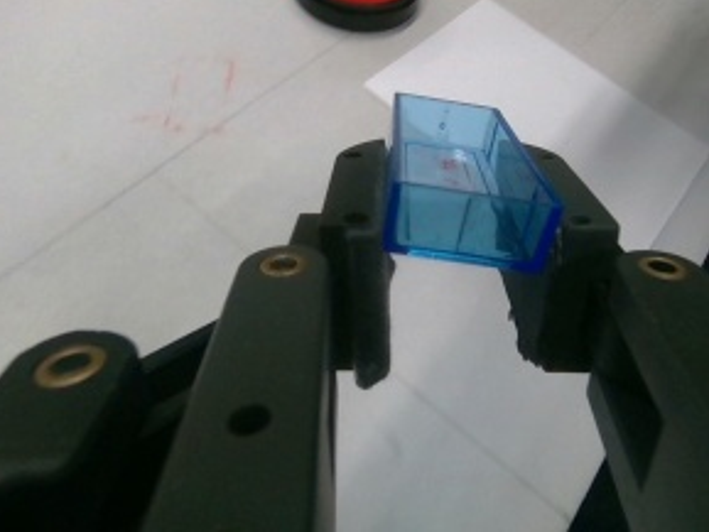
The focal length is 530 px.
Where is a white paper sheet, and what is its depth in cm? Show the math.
Pixel: (489, 62)
Edge pixels: (424, 42), (676, 203)
Apparent size = √((676 − 424)² + (203 − 42)²) = 299 px
Real size ≈ 14.8 cm
Distance = focal length × real size / apparent size = 530 × 14.8 / 299 = 26.2 cm
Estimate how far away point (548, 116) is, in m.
0.264
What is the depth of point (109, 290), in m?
0.186
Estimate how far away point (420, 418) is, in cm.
18.3
